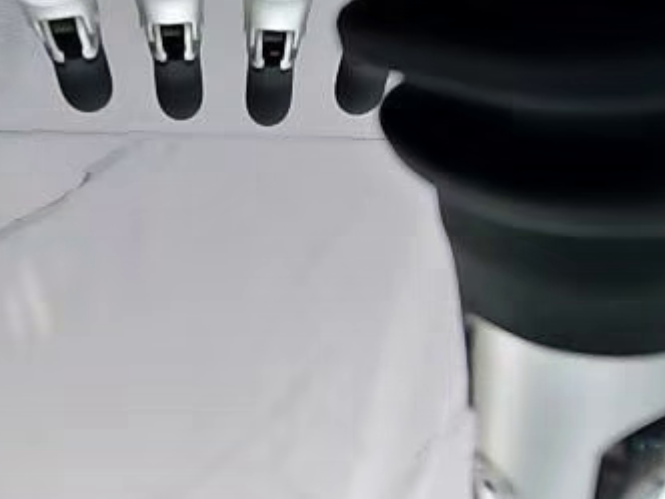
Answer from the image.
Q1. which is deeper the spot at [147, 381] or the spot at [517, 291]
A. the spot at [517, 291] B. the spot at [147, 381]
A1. B

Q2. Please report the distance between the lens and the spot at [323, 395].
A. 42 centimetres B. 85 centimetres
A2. B

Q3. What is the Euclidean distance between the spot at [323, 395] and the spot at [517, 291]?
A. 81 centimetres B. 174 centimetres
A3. A

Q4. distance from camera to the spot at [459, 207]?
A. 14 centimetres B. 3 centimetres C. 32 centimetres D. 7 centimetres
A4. D

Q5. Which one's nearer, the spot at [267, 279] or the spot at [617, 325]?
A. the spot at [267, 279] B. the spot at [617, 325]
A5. B

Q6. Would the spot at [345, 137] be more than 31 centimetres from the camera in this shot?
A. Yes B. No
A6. A

